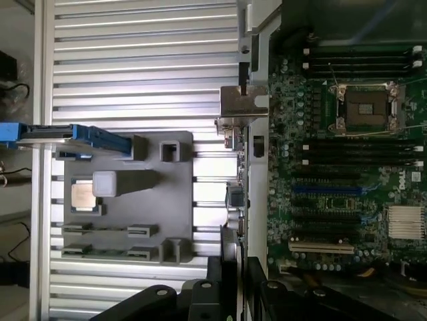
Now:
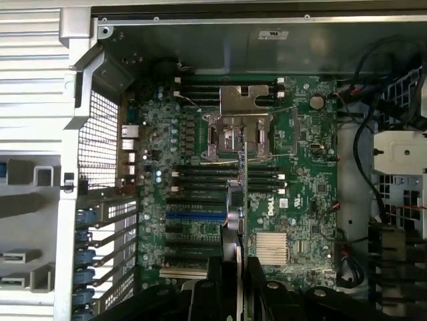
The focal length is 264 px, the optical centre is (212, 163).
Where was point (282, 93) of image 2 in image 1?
[420, 63]
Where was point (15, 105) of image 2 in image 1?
[125, 83]
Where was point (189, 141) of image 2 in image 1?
[316, 114]
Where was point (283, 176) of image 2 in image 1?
[421, 148]
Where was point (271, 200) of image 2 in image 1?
[403, 173]
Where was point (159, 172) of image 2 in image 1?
[286, 146]
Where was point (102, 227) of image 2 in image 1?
hidden
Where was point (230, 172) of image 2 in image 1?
[358, 145]
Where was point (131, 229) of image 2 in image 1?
hidden
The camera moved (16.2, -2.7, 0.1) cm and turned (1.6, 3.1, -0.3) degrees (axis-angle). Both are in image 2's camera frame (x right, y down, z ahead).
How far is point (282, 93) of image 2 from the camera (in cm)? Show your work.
Match in image 1: (420, 63)
Lens distortion: small
With the camera's turn undone = (420, 63) rotated by (-1.6, -3.1, 0.3) degrees = (396, 76)
Parallax in x = 396 - 282 = 114 px
Pixels from centre = 396 - 212 = 184 px
Depth = (focal length · move right - pixels from centre · move ahead) / parallax = (264 · 16.2 - 184 · 0.1) / 114 = (4276.8 - 18.4) / 114 = 4258.4 / 114 = 37.4 cm
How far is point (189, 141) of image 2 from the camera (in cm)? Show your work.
Match in image 1: (316, 114)
Lens distortion: small
With the camera's turn undone = (316, 114) rotated by (-1.6, -3.1, 0.3) degrees = (300, 123)
Parallax in x = 300 - 189 = 111 px
Pixels from centre = 300 - 212 = 88 px
Depth = (focal length · move right - pixels from centre · move ahead) / parallax = (264 · 16.2 - 88 · 0.1) / 111 = (4276.8 - 8.8) / 111 = 4268 / 111 = 38.5 cm
